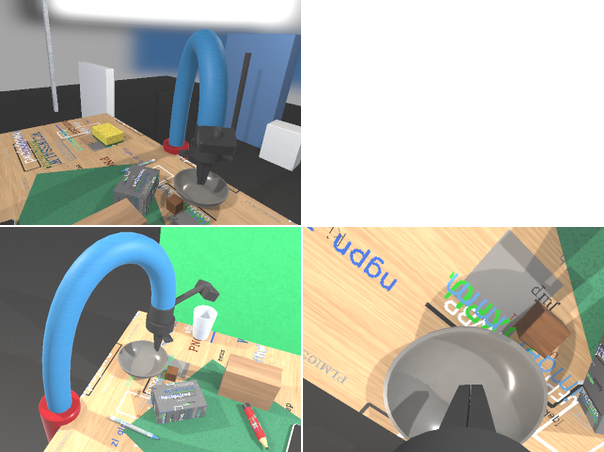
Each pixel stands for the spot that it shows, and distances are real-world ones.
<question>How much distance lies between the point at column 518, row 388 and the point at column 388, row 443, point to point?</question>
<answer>120.2 centimeters</answer>
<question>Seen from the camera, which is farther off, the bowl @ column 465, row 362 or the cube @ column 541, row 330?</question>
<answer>the bowl</answer>
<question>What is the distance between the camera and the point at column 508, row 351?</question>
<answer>21.3 centimeters</answer>
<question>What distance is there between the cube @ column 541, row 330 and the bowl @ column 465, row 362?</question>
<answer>7.3 centimeters</answer>
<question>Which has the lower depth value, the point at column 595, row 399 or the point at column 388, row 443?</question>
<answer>the point at column 595, row 399</answer>
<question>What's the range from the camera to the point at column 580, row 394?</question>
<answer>23.3 centimeters</answer>
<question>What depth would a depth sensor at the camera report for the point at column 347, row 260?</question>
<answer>20.9 centimeters</answer>
